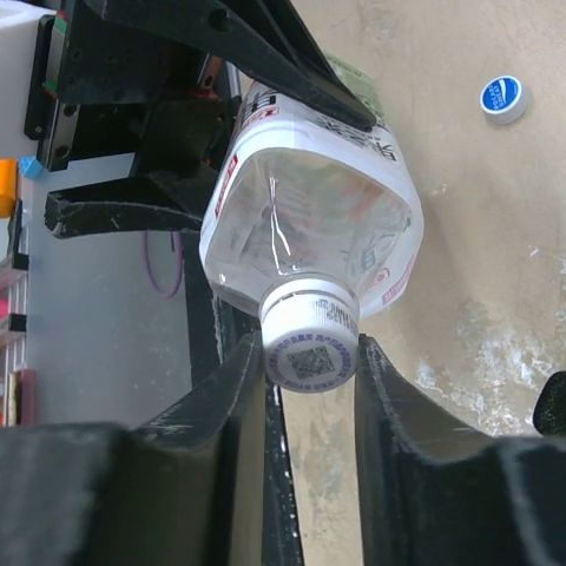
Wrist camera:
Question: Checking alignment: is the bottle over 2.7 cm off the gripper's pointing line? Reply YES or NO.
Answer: NO

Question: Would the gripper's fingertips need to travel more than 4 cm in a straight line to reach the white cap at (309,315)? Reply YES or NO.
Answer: NO

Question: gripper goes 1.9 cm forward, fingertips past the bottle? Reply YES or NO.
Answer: NO

